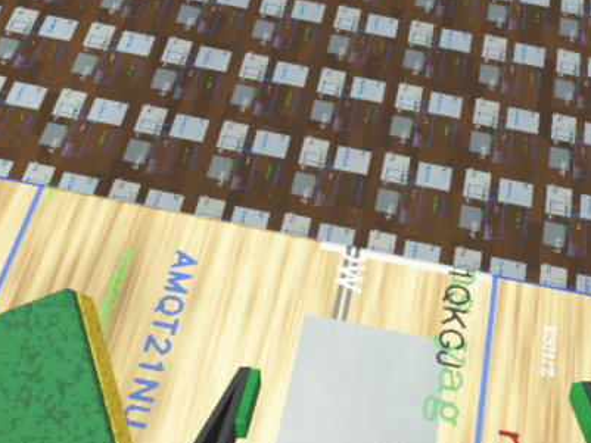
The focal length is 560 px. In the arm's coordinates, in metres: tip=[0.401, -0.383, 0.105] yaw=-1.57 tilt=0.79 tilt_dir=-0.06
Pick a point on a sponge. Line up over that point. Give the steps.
Sponge: at (39, 402)
Where the gripper would land if lowered vertically: (364, 392)
Offset right in the image ≈ -0.156 m
Offset up in the image ≈ -0.010 m
Image right, in the arm's axes = (cos(yaw), sin(yaw)) = (cos(-1.57), sin(-1.57)) = (0.001, -1.000)
Image up, in the arm's axes = (-sin(yaw), cos(yaw)) = (1.000, 0.001)
Move = offset right × image right + offset up × image up = -0.156 × (0.001, -1.000) + (-0.010) × (1.000, 0.001) = (-0.010, 0.156) m
Goal = tip + move = (0.401, -0.383) + (-0.010, 0.156) = (0.391, -0.227) m
Distance to move = √((-0.010)² + 0.156²) = 0.156 m
Lined up already (within 0.02 m)? 0.156 ≥ 0.02, so no
